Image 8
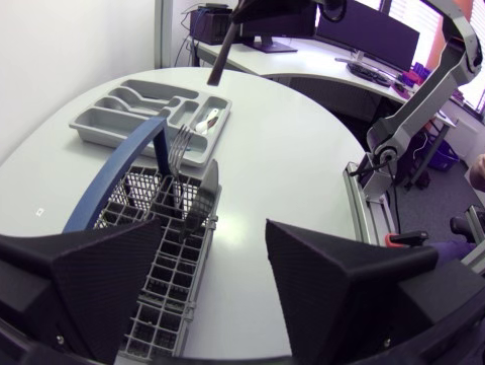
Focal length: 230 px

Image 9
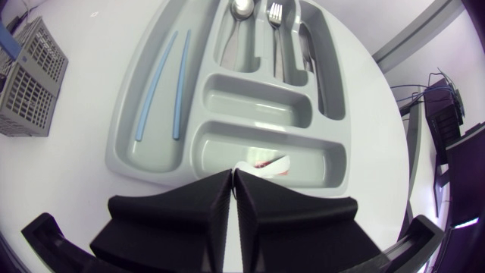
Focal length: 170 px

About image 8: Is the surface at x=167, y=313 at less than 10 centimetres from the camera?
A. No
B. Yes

A

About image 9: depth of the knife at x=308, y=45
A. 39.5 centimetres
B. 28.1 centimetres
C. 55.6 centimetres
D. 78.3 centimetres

B

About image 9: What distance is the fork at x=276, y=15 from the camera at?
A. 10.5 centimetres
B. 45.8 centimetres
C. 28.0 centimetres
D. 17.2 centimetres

C

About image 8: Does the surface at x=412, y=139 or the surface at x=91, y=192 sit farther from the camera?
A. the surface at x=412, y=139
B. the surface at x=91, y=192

A

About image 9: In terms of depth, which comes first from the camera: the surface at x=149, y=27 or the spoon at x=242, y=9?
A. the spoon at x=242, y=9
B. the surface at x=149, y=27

B

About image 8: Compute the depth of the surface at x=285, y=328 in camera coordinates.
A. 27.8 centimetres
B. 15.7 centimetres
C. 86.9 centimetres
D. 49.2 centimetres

A

